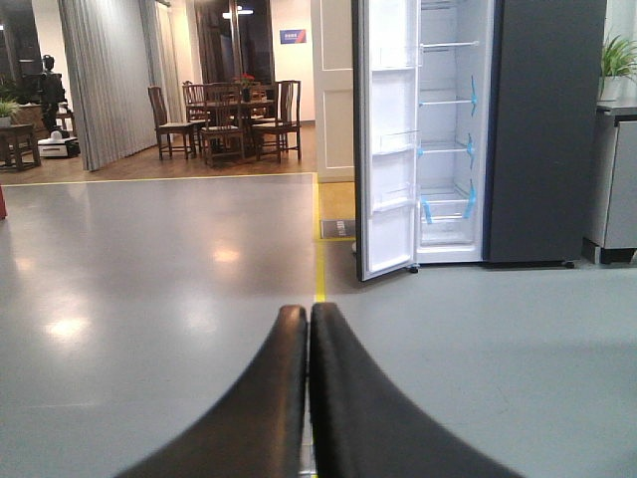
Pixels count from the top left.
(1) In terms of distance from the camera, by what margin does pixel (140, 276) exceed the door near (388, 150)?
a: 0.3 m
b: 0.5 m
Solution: b: 0.5 m
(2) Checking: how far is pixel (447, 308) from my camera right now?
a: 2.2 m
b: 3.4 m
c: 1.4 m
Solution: a: 2.2 m
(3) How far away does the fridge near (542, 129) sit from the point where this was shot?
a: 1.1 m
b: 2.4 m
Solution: b: 2.4 m
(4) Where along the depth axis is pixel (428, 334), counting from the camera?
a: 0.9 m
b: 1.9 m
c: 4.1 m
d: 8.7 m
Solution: b: 1.9 m
